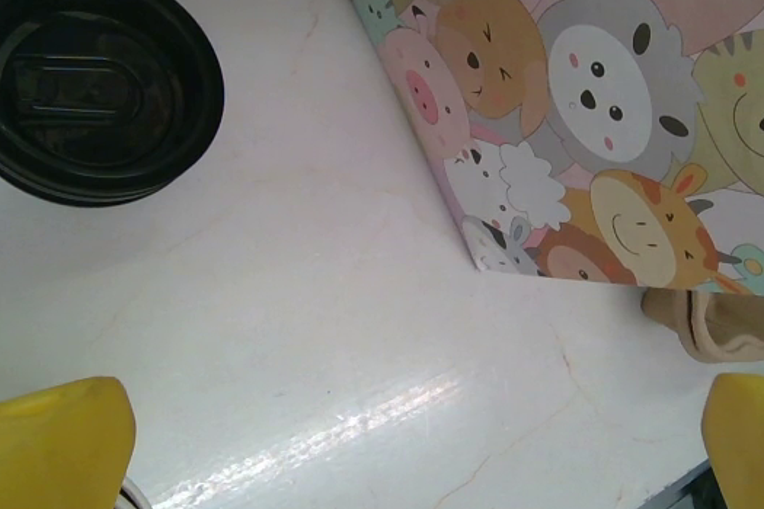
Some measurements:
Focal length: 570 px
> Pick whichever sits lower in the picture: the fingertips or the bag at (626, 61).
the fingertips
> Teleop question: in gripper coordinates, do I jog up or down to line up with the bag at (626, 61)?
up
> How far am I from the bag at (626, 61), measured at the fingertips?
approximately 0.137 metres
